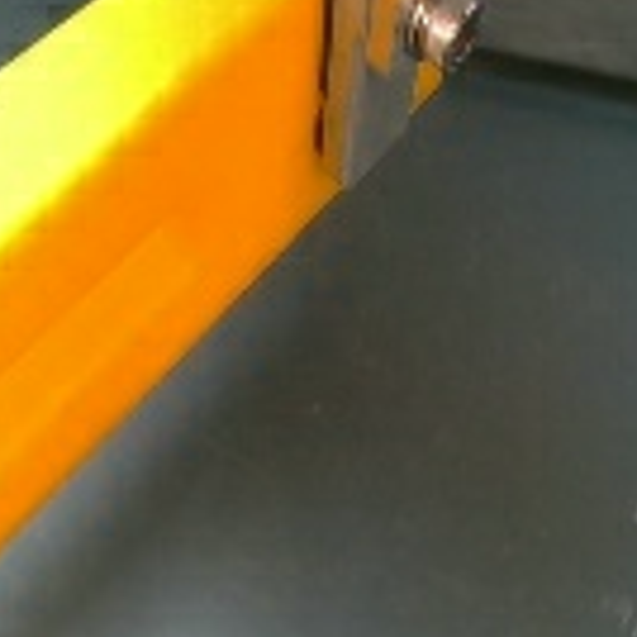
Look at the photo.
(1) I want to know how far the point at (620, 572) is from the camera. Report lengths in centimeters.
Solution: 18cm or so.
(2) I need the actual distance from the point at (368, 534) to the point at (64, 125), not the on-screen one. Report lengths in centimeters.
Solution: My estimate is 11cm.
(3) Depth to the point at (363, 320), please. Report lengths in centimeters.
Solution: About 20cm.
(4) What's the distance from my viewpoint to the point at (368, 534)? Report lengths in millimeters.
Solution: Close to 182mm.
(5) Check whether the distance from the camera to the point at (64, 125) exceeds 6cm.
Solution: Yes
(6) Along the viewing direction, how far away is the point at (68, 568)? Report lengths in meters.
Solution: 0.17m.
